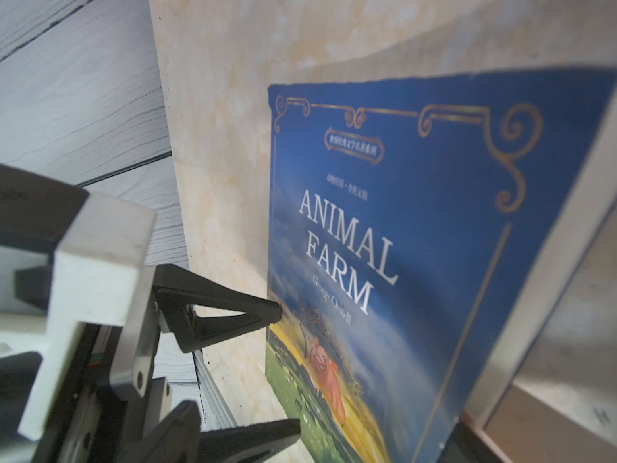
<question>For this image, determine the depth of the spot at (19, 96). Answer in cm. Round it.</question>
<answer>The spot at (19, 96) sits about 34 centimetres away.</answer>
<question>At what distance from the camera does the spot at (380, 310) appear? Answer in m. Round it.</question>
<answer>Approximately 0.11 metres.</answer>
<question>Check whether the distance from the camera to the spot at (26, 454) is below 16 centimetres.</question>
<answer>yes</answer>
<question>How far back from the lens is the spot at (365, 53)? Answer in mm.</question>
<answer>107 millimetres.</answer>
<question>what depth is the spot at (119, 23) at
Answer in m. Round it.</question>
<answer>Its depth is about 0.37 metres.</answer>
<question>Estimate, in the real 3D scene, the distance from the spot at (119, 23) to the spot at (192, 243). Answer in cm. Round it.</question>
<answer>That's roughly 28 centimetres.</answer>
